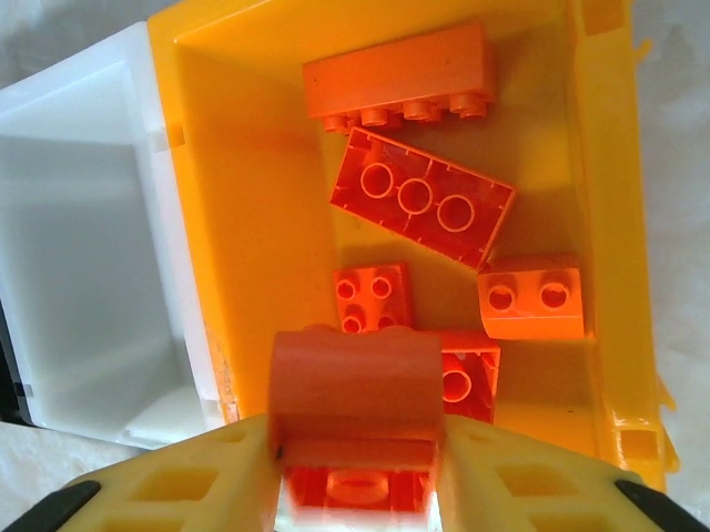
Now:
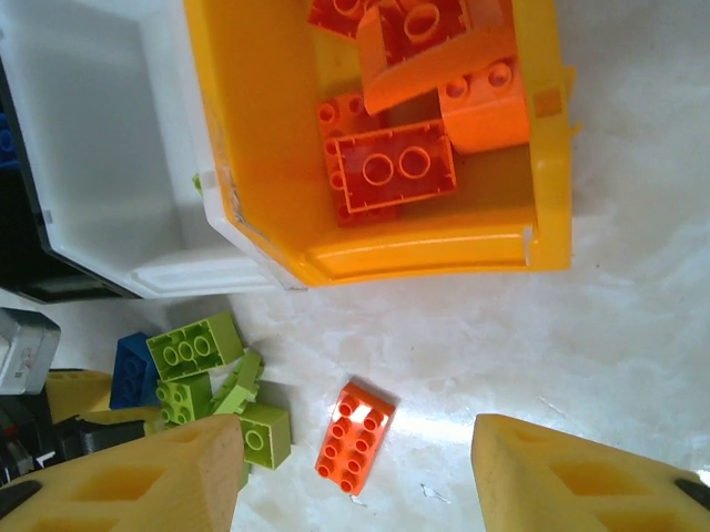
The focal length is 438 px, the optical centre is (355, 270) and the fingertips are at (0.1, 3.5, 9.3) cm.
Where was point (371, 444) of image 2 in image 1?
out of view
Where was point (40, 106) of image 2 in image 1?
[20, 269]
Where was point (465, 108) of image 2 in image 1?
[510, 317]
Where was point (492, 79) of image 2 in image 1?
[545, 299]
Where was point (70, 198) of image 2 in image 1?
[54, 366]
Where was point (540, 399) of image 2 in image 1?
out of view
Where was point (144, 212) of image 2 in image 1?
[139, 355]
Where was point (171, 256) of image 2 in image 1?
[167, 397]
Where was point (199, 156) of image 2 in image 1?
[200, 385]
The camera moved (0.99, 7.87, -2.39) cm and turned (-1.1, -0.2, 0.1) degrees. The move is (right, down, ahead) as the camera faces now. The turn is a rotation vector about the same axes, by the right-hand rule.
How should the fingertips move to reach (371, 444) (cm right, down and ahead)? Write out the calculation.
Match in image 1: out of view, so can't triangulate
Depth by eye ≈ 24.7 cm
Right of the camera = (x - centre x) × depth / focal length = (371 - 355) × 24.7 / 438 = 0.9 cm
Down from the camera = (y - centre y) × depth / focal length = (444 - 270) × 24.7 / 438 = 9.8 cm
From the fingertips = (right, down, depth) - fingertips = (0.9, 9.8, 24.7) - (0.1, 3.5, 9.3) = (0.8, 6.3, 15.4) cm
If I closed now, would that point be between the fingertips? no
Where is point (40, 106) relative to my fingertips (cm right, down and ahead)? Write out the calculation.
Match in image 1: (20, 269)
Lens distortion: small
Corrected for the turn = (20, 269) rotated by (1.1, 0.2, -0.1) degrees = (22, 261)
Parallax in y = 261 - 106 = 155 px
Pixels from centre = 261 - 270 = -9 px
Depth = (focal length × move down - pixels from centre × move ahead) / parallax = (438 × 7.87 - (-9) × (-2.39)) / 155 = (3447.06 - 21.51) / 155 = 3425.55 / 155 = 22.1 cm
Right of the camera ≈ -16.1 cm
Down from the camera ≈ -8.4 cm
From the fingertips = (right, down, depth) - fingertips = (-16.1, -8.4, 22.1) - (0.1, 3.5, 9.3) = (-16.2, -11.9, 12.8) cm
If I closed now, would that point be between the fingertips? no
